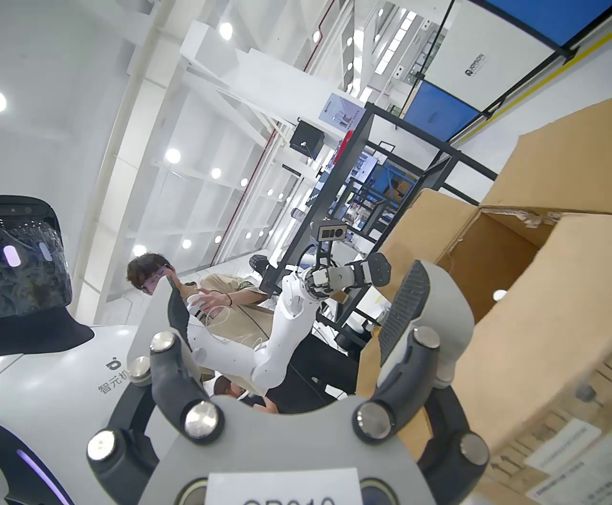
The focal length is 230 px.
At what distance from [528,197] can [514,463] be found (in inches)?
10.19

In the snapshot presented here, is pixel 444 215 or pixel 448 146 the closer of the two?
pixel 444 215

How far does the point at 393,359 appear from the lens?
0.074 metres

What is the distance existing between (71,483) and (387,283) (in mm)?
498

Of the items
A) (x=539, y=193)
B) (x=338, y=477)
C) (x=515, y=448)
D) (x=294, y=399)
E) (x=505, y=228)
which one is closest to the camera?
(x=338, y=477)

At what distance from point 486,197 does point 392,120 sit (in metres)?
0.553

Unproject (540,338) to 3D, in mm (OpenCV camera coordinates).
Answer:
(179, 61, 156)

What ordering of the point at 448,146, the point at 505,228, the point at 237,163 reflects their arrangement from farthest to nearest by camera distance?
the point at 237,163, the point at 448,146, the point at 505,228

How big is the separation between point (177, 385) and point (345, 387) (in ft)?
3.828

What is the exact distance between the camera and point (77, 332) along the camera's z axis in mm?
389

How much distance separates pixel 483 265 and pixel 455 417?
482mm

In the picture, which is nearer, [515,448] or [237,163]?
[515,448]

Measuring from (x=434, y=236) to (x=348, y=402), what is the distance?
18.96 inches

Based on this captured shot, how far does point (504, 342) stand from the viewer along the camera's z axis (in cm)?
18.8

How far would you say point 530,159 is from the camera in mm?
263

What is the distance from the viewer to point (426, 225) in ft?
1.561

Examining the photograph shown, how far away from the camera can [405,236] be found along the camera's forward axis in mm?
503

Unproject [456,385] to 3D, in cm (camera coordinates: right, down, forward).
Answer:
(15.3, 12.5, 21.3)

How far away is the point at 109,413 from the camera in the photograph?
305mm

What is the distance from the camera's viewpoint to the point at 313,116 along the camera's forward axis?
340.5 centimetres

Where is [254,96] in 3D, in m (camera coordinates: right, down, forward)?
(-0.686, -2.512, 3.562)

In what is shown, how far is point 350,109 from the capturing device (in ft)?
10.594
